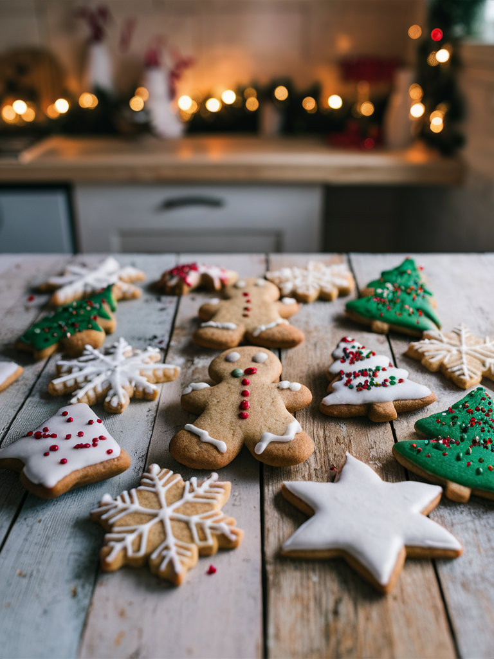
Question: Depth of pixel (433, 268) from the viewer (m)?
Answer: 0.705 m, roughly.

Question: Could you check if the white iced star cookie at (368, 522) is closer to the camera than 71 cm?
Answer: yep

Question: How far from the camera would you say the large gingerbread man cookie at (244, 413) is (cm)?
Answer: 49.8 cm from the camera.

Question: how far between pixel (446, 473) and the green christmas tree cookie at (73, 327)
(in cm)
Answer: roughly 27.3 cm

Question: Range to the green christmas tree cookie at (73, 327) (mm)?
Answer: I'd estimate 590 mm.

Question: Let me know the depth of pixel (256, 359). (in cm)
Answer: Roughly 54.6 cm from the viewpoint.

